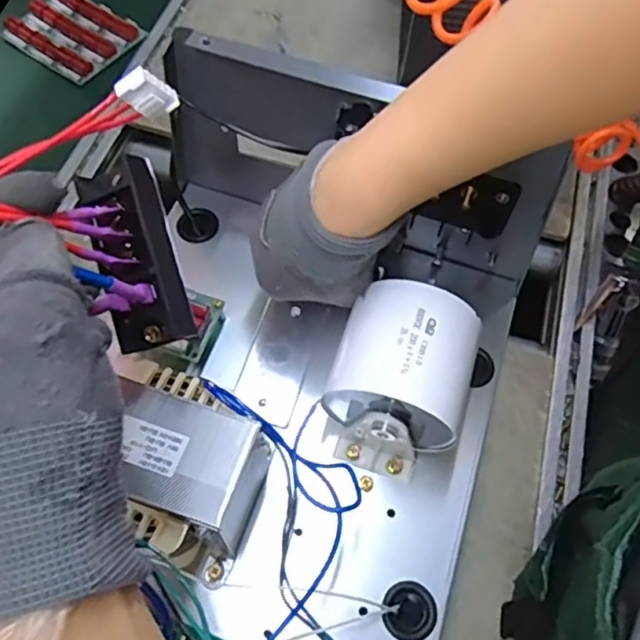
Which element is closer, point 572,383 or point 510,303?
point 510,303

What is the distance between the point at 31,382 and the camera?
0.170 m

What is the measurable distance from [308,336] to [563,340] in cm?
40.4

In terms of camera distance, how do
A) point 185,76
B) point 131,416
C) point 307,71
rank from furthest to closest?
1. point 185,76
2. point 307,71
3. point 131,416

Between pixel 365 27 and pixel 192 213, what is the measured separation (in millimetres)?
594

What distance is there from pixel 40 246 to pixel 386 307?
7.38 inches

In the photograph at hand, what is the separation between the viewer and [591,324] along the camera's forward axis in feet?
2.318

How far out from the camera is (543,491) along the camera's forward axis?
2.036 ft

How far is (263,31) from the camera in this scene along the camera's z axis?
921mm

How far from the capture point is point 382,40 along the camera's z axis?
2.958ft

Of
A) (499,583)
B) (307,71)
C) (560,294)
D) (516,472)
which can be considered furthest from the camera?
(560,294)

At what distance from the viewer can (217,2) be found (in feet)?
3.089

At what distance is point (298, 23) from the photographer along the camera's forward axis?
91.0cm

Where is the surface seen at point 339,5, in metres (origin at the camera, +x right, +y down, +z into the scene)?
(0.029, -0.466, 0.901)

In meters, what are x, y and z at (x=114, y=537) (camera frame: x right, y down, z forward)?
(-0.063, 0.066, 0.187)

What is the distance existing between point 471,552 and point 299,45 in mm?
731

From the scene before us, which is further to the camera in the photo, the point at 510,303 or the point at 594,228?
the point at 594,228

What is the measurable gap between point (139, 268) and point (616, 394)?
4.754 ft

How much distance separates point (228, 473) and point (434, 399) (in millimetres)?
111

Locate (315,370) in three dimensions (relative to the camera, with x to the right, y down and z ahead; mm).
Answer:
(-3, 34, 408)

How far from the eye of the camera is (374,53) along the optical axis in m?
0.907

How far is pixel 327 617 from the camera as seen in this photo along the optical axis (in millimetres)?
352

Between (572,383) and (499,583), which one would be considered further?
(572,383)
